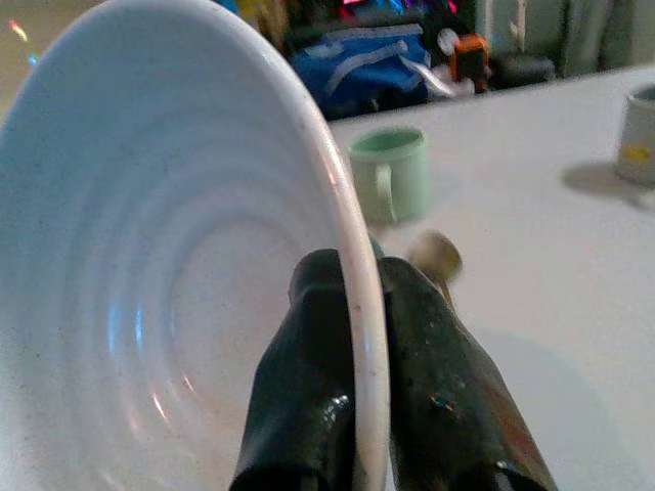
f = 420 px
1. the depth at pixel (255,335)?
Close to 0.129 m.
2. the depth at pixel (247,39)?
Close to 0.065 m.
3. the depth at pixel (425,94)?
Close to 0.852 m.
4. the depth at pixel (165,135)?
Close to 0.122 m.
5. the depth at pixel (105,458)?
Close to 0.135 m.
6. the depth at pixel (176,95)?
Close to 0.108 m.
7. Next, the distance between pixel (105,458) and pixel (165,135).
I'd say 0.106 m.
